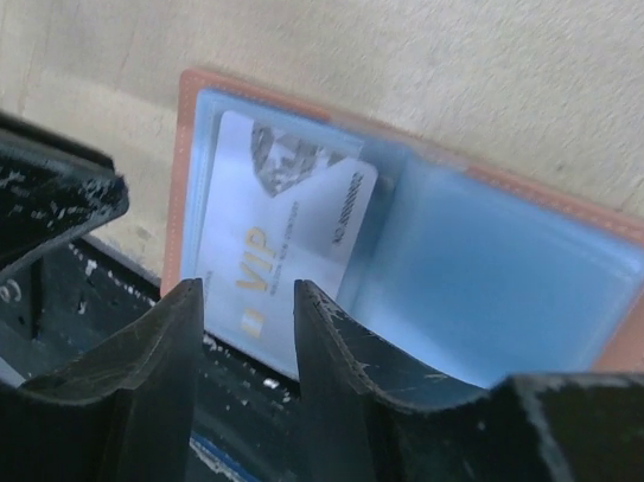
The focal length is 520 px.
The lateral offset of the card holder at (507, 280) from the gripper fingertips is 7.0 centimeters right.
